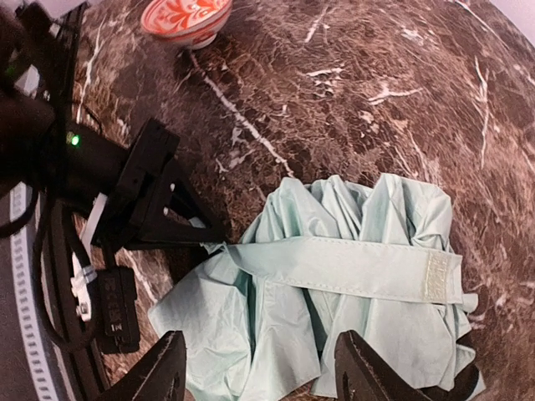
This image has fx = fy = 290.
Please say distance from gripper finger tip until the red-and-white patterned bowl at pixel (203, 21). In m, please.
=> The red-and-white patterned bowl at pixel (203, 21) is 0.297 m away.
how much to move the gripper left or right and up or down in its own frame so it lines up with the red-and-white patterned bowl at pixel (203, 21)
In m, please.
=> To line the gripper up with the red-and-white patterned bowl at pixel (203, 21) in its own frame, it should move 0.061 m to the left and 0.147 m up.
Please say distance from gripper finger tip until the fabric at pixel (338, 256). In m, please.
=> The fabric at pixel (338, 256) is 0.076 m away.
